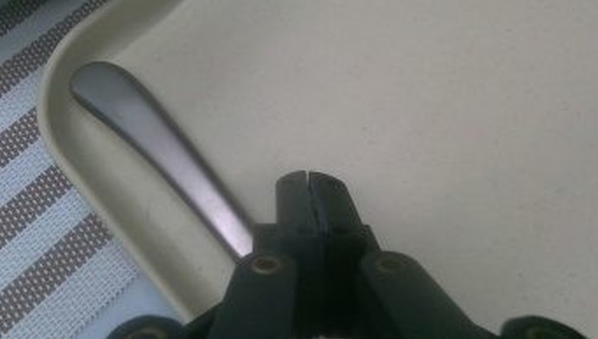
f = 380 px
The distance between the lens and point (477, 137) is 12.5 centimetres.
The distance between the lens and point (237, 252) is 11.1 centimetres.
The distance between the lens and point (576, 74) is 13.2 centimetres.
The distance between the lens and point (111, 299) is 10.9 centimetres.
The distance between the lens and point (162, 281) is 9.7 centimetres.
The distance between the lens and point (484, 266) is 11.4 centimetres.
